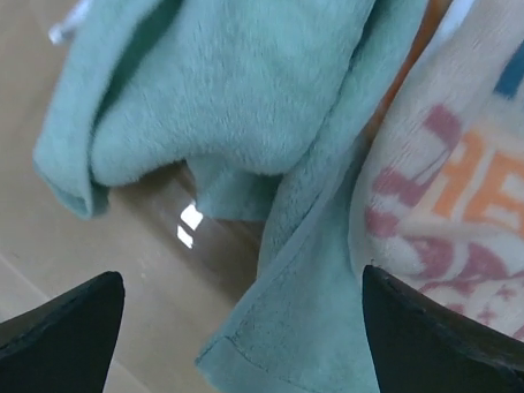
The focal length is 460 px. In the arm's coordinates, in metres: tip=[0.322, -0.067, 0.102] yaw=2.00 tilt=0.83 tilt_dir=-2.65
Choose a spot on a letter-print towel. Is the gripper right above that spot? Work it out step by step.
Letter-print towel: at (509, 208)
Where the gripper would land: (258, 253)
Offset right in the image ≈ 0.111 m
Offset up in the image ≈ 0.022 m
Image right, in the arm's axes = (cos(yaw), sin(yaw)) = (cos(2.00), sin(2.00)) = (-0.416, 0.909)
Image up, in the arm's axes = (-sin(yaw), cos(yaw)) = (-0.909, -0.416)
Move = offset right * image right + offset up * image up = 0.111 * (-0.416, 0.909) + 0.022 * (-0.909, -0.416) = (-0.066, 0.092) m
Goal = tip + move = (0.322, -0.067) + (-0.066, 0.092) = (0.256, 0.025) m
Distance to move = sqrt((-0.066)^2 + 0.092^2) = 0.113 m
Lined up (within 0.02 m)? 0.113 >= 0.02, so no
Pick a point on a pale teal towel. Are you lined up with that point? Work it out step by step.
Pale teal towel: at (234, 58)
Where the gripper would land: (258, 253)
Offset right in the image ≈ 0.001 m
Offset up in the image ≈ 0.064 m
Image right, in the arm's axes = (cos(yaw), sin(yaw)) = (cos(2.00), sin(2.00)) = (-0.416, 0.909)
Image up, in the arm's axes = (-sin(yaw), cos(yaw)) = (-0.909, -0.416)
Move = offset right * image right + offset up * image up = 0.001 * (-0.416, 0.909) + 0.064 * (-0.909, -0.416) = (-0.059, -0.026) m
Goal = tip + move = (0.322, -0.067) + (-0.059, -0.026) = (0.263, -0.093) m
Distance to move = sqrt((-0.059)^2 + (-0.026)^2) = 0.064 m
Lined up (within 0.02 m)? 0.064 >= 0.02, so no
